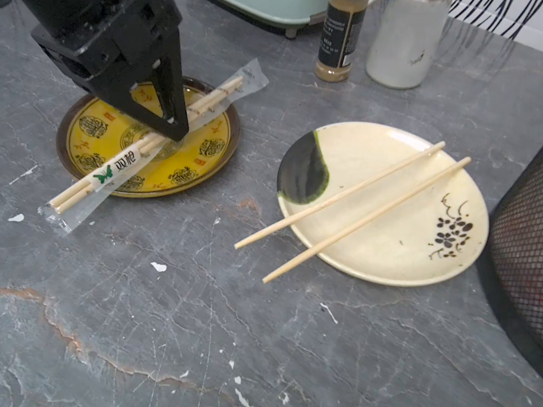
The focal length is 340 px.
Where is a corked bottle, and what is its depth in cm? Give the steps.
Location: (415, 15)
Edges: (388, 3), (444, 22)
Apparent size = √((444 − 388)² + (22 − 3)²) = 59 px
Physical size ≈ 5.5 cm
Distance from the camera = focal length × physical size / apparent size = 340 × 5.5 / 59 = 31.7 cm
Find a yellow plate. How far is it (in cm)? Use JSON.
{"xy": [97, 131], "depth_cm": 29.9}
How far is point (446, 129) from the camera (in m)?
0.323
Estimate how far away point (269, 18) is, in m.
0.389
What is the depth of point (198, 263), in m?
0.233
